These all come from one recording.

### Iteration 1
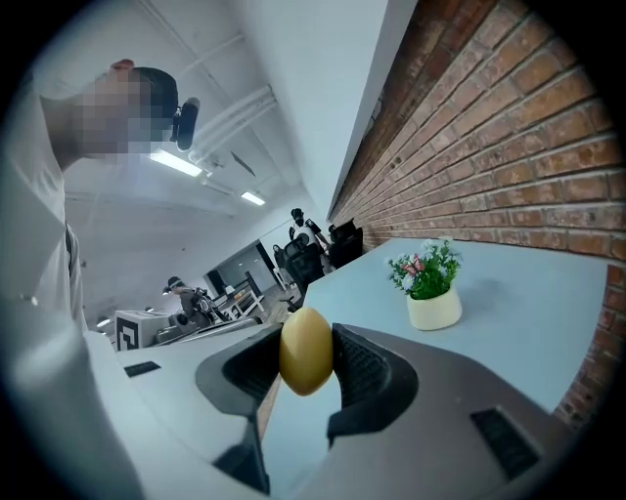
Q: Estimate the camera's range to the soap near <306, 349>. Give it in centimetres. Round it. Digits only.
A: 8
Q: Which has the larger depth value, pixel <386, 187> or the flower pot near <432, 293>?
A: pixel <386, 187>
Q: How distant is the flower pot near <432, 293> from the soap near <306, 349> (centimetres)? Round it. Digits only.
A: 30
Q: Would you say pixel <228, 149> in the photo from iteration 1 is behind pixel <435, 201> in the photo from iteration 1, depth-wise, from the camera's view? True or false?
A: True

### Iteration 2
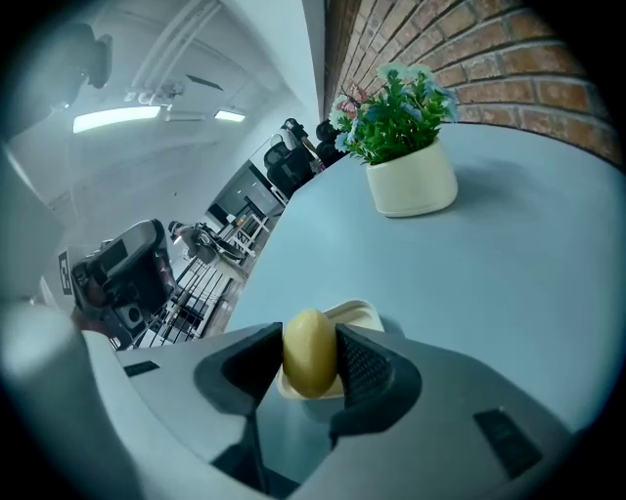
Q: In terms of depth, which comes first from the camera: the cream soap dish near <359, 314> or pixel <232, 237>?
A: cream soap dish near <359, 314>
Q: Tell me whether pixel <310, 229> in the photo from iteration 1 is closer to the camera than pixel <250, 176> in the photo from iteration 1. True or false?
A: True
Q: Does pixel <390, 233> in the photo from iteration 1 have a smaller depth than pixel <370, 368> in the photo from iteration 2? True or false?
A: False
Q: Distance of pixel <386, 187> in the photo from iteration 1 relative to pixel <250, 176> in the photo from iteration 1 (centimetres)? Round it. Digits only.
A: 274
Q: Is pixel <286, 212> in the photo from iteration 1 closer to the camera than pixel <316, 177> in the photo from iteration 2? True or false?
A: False
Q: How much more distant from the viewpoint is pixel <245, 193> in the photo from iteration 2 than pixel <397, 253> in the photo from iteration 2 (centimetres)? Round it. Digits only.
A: 419
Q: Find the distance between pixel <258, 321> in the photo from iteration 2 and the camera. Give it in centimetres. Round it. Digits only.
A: 24
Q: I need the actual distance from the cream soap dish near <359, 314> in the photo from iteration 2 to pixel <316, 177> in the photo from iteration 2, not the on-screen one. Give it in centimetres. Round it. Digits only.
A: 100
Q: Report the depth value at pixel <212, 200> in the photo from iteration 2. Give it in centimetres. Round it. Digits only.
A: 407
